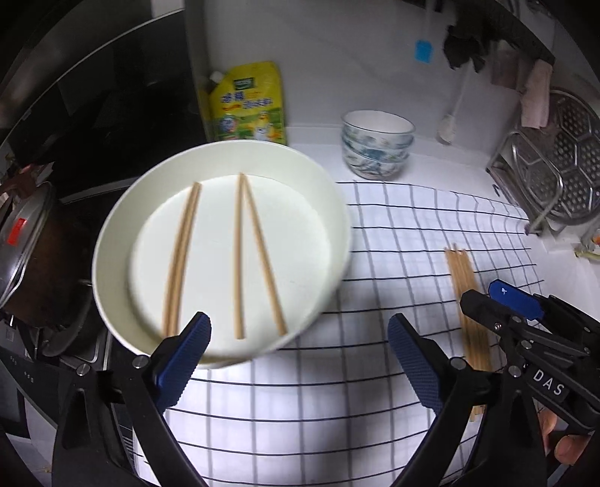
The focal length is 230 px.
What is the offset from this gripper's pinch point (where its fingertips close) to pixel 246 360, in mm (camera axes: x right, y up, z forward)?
(-37, -42, 16)

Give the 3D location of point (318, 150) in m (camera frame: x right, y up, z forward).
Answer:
(0.038, 0.197, 0.417)

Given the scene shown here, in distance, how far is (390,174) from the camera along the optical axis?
0.344 m

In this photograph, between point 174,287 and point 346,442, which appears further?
point 174,287

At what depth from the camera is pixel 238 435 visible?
0.169 metres

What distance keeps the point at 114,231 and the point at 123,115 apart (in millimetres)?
217

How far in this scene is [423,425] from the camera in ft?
0.562

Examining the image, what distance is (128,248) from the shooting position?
0.248 m

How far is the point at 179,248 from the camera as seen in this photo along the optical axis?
25.7 cm

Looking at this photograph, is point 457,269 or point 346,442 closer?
point 346,442

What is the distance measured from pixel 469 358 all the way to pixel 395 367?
0.112m

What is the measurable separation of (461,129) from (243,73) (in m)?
0.470

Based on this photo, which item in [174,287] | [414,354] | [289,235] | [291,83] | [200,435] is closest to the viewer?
[414,354]

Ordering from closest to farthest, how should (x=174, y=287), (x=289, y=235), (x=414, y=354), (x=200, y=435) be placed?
(x=414, y=354), (x=200, y=435), (x=174, y=287), (x=289, y=235)

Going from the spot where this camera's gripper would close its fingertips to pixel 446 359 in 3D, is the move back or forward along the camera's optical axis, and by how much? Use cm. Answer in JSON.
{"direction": "back", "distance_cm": 6.3}

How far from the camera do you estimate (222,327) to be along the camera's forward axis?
21.2 centimetres

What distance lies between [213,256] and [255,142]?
0.538ft

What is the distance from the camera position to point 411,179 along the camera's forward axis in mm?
384

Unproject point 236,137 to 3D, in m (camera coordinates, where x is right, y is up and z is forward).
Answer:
(-0.115, 0.207, 0.370)

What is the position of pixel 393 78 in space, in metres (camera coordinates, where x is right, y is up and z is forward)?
(0.173, 0.317, 0.307)

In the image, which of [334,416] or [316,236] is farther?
[316,236]

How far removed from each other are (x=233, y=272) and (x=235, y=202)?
107 mm

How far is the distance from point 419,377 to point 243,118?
0.426 metres

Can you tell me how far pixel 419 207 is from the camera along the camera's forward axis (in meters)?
0.332

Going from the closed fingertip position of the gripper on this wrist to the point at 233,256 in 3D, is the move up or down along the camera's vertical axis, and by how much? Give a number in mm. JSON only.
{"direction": "up", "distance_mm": 29}

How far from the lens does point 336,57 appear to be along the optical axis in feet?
0.931

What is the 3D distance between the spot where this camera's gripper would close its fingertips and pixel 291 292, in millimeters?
105
